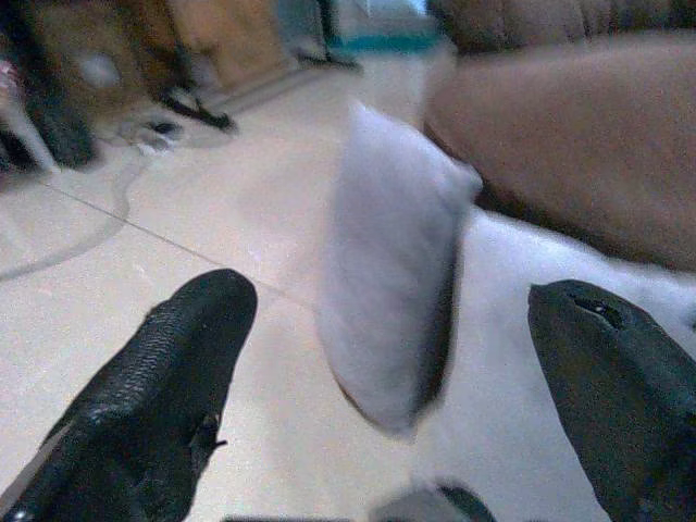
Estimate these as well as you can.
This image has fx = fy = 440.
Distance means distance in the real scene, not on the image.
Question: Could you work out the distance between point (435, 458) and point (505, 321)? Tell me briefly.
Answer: Around 19.9 centimeters.

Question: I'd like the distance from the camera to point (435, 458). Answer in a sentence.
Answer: It's roughly 48.0 centimeters from the lens.

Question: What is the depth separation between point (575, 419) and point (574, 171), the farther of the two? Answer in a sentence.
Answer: Point (574, 171) is farther by 31.8 centimeters.

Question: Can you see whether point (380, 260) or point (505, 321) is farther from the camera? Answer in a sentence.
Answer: My answer is point (380, 260).

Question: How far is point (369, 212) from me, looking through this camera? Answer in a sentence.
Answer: It's 49.4 centimeters away.

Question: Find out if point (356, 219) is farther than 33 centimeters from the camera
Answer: Yes.

